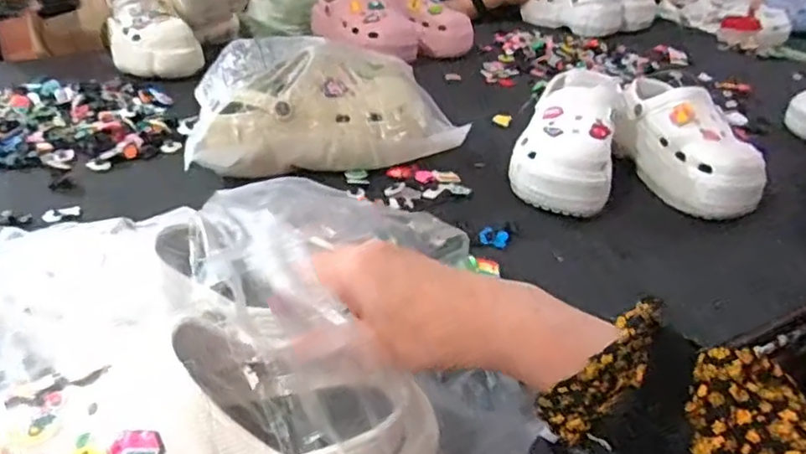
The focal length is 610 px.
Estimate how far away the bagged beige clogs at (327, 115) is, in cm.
76.8
